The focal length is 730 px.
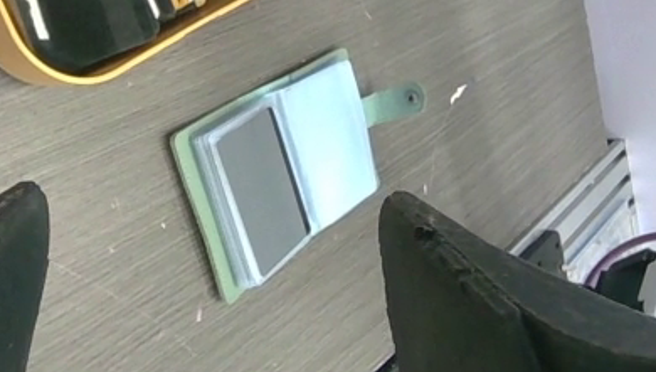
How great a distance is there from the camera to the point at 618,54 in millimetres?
834

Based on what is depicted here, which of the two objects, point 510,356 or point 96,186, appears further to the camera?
point 96,186

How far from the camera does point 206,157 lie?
0.391 m

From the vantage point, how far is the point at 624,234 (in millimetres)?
887

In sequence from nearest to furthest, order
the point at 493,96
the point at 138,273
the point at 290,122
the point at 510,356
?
the point at 510,356 → the point at 138,273 → the point at 290,122 → the point at 493,96

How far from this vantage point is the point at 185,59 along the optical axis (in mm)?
394

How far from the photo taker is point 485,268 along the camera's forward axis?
9.9 cm

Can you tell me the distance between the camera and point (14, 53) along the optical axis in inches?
11.11

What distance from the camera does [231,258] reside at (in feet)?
1.351

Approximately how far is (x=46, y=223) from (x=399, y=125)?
429 mm

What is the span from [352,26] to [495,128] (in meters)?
0.211

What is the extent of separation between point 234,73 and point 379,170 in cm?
15.4

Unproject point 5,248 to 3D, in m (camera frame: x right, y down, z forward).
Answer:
(-0.052, 0.010, 0.113)

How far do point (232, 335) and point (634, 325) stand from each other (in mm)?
371

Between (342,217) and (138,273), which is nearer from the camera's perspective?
(138,273)

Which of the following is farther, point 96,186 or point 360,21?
point 360,21

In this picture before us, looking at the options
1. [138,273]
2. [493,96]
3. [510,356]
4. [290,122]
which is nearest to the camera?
[510,356]

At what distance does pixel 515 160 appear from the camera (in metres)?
0.691

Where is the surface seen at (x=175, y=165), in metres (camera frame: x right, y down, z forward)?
(-0.084, -0.011, 0.392)

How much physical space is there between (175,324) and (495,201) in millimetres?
354

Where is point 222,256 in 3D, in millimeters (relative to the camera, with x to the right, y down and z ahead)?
(-60, 39, 410)

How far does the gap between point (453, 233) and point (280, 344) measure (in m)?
0.364

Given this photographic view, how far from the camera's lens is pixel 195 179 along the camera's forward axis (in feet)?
1.292
